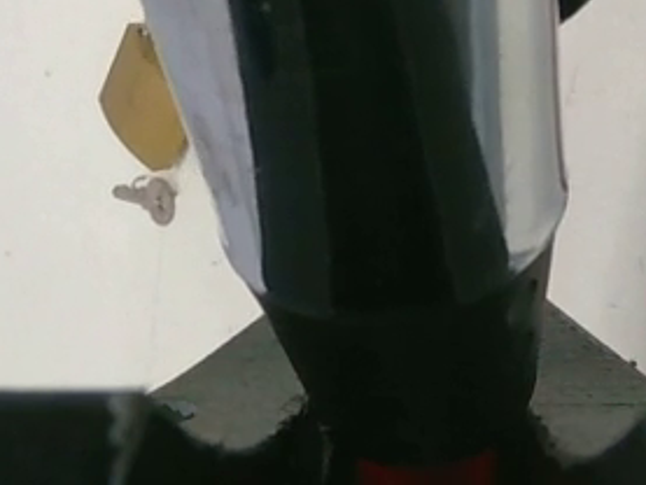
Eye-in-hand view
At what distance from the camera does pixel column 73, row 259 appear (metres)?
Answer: Approximately 0.45 m.
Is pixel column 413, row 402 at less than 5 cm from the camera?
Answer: Nope.
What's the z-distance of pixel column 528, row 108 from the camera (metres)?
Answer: Approximately 0.06 m.
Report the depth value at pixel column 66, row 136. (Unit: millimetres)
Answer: Approximately 442 mm.
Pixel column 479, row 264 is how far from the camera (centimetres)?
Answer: Approximately 7 cm.
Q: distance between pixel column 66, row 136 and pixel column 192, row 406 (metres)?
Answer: Approximately 0.39 m.
